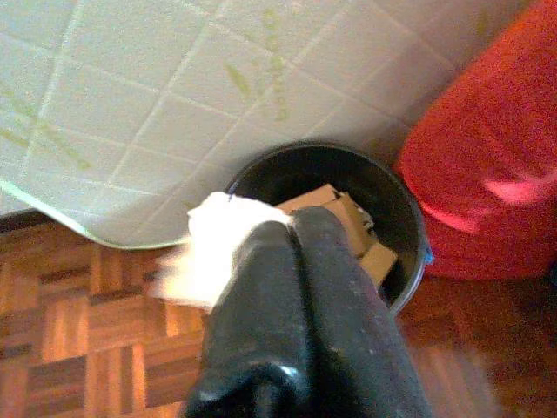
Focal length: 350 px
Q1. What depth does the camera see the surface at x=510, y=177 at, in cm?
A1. 36.6 centimeters

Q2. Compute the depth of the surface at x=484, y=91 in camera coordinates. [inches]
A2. 12.9 inches

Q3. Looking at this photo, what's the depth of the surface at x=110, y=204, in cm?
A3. 62.0 centimeters

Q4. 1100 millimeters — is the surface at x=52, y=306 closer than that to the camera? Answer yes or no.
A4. yes

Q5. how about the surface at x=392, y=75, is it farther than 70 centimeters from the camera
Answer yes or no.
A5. no

